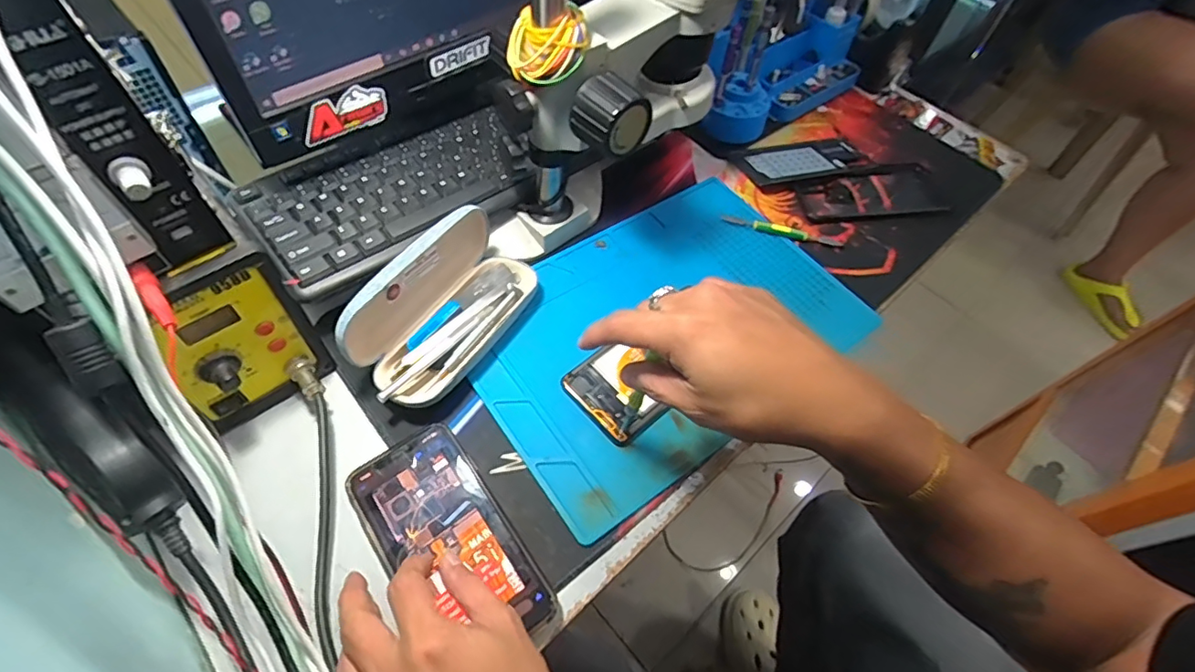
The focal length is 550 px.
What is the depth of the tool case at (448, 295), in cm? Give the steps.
Edges: (378, 399), (527, 264)
Actual size across the line of sight ≈ 15.8 cm
Size in pixels = √((527 − 378)² + (399 − 264)²) = 201 px
Distance = focal length × actual size ÷ size in pixels = 550 × 15.8 ÷ 201 = 43.2 cm
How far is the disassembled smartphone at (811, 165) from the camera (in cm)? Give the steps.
Edges: (742, 171), (866, 156)
Actual size across the line of sight ≈ 14.0 cm
Size in pixels = √((866 − 742)² + (171 − 156)²) = 125 px
Distance = focal length × actual size ÷ size in pixels = 550 × 14.0 ÷ 125 = 61.6 cm
